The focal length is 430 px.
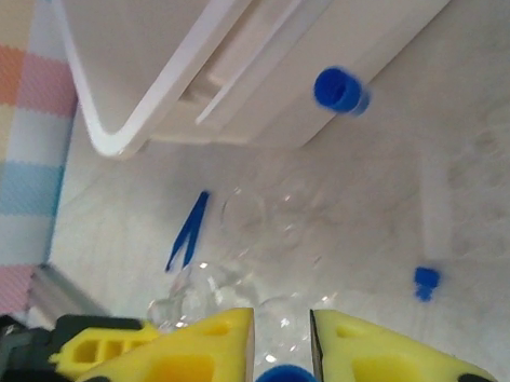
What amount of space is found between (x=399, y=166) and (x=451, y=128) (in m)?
0.045

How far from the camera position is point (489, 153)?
10.14 inches

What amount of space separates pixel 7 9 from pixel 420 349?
75.2 centimetres

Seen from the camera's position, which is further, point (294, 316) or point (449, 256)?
point (294, 316)

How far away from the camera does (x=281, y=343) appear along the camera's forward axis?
0.366m

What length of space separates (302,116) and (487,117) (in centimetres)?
12.5

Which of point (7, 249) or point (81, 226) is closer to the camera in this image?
point (81, 226)

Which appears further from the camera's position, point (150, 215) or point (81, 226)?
point (81, 226)

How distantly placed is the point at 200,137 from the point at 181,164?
0.212m

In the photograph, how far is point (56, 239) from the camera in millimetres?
704

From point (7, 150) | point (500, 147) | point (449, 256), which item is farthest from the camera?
point (7, 150)

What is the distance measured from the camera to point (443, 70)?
283mm

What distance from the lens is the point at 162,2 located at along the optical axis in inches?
16.35

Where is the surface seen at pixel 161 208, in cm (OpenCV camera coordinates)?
(-10.9, 1.9, 50.5)

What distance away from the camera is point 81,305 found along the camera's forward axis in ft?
2.016

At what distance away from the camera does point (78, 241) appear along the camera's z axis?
0.647 meters

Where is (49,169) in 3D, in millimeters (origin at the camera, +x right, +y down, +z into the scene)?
(-348, -38, 732)

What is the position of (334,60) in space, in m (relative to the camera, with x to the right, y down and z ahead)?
(0.052, -0.085, 0.270)

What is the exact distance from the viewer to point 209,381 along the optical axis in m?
0.072

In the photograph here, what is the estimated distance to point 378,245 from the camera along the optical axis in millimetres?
310

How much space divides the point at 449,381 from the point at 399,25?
0.262 m

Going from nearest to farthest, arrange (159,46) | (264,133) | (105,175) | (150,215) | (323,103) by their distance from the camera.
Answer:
(323,103) < (264,133) < (159,46) < (150,215) < (105,175)

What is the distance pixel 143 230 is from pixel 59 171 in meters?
0.307
